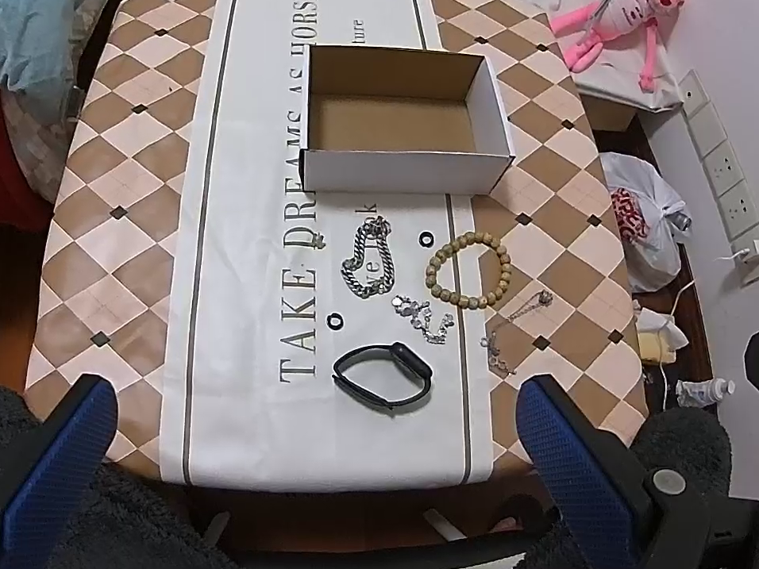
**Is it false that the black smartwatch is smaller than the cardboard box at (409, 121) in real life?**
no

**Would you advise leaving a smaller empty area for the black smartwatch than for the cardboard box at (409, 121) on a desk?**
yes

